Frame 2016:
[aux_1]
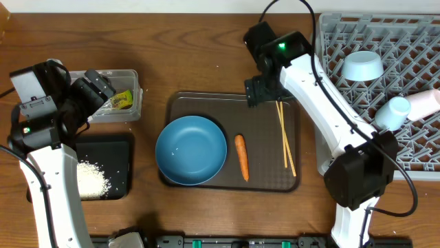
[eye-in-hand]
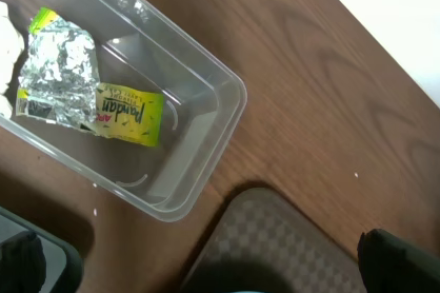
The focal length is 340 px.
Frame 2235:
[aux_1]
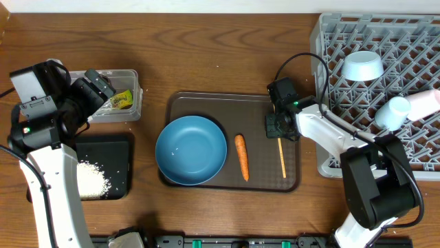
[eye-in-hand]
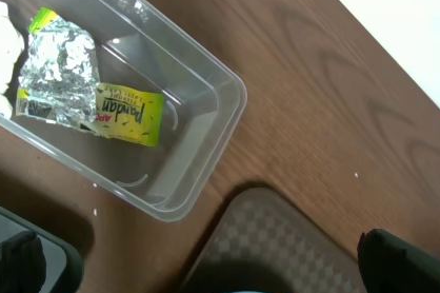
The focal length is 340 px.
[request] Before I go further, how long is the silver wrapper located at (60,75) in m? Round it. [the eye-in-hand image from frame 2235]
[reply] around 0.09 m
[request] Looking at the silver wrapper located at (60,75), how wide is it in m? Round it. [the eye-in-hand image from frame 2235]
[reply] around 0.06 m
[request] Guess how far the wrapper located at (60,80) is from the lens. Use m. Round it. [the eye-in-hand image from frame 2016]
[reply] around 0.30 m
